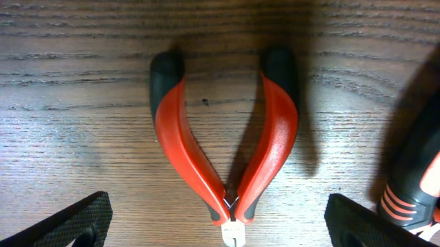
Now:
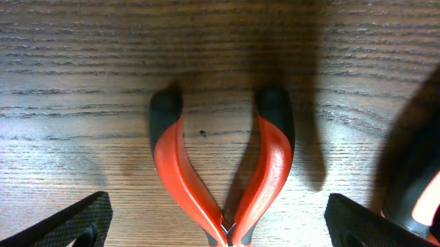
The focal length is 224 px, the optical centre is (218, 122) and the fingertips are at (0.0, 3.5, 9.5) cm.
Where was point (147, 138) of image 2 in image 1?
[148, 108]
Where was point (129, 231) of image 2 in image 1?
[130, 207]
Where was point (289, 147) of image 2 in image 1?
[295, 112]
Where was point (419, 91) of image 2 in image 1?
[432, 54]
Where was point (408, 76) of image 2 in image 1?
[422, 37]
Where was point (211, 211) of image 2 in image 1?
[214, 185]
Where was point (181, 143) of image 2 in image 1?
[183, 111]
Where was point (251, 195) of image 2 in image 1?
[254, 169]
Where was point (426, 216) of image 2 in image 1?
[434, 187]
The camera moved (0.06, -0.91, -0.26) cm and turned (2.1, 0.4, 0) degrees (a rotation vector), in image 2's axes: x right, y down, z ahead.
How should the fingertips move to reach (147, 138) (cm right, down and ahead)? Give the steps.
In image 1: (148, 108)
Lens distortion: small
With the camera's turn undone = (148, 108) rotated by (-2.1, -0.4, 0) degrees = (146, 116)
Shift in y = 116 - 138 = -22 px
Pixels from centre = 116 - 122 = -6 px
Depth = (focal length * move down - pixels from centre * move ahead) / shift = (224 * (-0.91) - (-6) * (-0.26)) / (-22) = (-203.84 - 1.56) / (-22) = -205.4 / (-22) = 9.3 cm
Right of the camera = (x - centre x) * depth / focal length = (147 - 218) * 9.3 / 224 = -2.9 cm
Down from the camera = (y - centre y) * depth / focal length = (138 - 122) * 9.3 / 224 = 0.7 cm
From the fingertips = (right, down, depth) - fingertips = (-2.9, 0.7, 9.3) - (0.0, 3.5, 9.5) = (-2.9, -2.8, -0.2) cm
Between the fingers? no
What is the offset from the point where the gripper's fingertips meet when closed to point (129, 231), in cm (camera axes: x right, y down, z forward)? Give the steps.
In image 1: (130, 207)
Lens distortion: small
With the camera's turn undone = (130, 207) rotated by (-2.1, -0.4, 0) degrees = (127, 217)
Shift in y = 217 - 231 = -14 px
Pixels from centre = 217 - 122 = 95 px
Depth = (focal length * move down - pixels from centre * move ahead) / shift = (224 * (-0.91) - 95 * (-0.26)) / (-14) = (-203.84 - (-24.7)) / (-14) = -179.14 / (-14) = 12.8 cm
Right of the camera = (x - centre x) * depth / focal length = (129 - 218) * 12.8 / 224 = -5.1 cm
Down from the camera = (y - centre y) * depth / focal length = (231 - 122) * 12.8 / 224 = 6.2 cm
From the fingertips = (right, down, depth) - fingertips = (-5.1, 6.2, 12.8) - (0.0, 3.5, 9.5) = (-5.1, 2.7, 3.3) cm
Between the fingers? no
